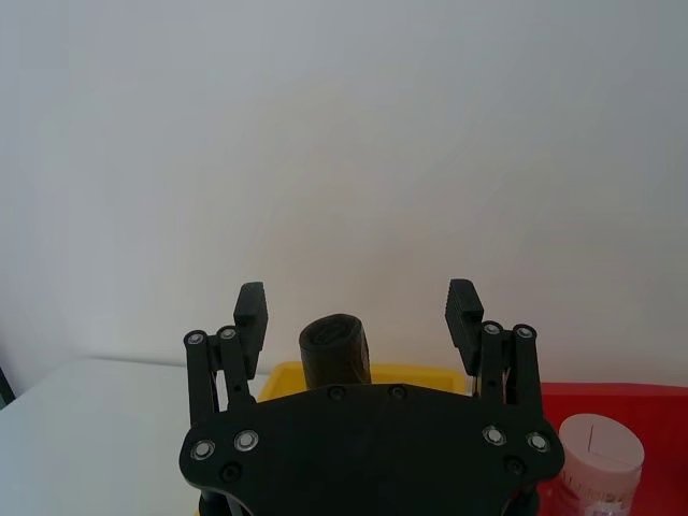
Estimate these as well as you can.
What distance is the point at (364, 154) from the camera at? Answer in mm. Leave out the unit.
376
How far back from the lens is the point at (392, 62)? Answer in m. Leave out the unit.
0.345
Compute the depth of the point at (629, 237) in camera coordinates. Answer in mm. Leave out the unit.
376
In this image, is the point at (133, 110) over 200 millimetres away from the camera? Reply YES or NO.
YES.
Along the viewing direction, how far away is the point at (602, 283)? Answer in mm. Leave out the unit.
392
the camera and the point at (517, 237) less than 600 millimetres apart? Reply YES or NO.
YES.
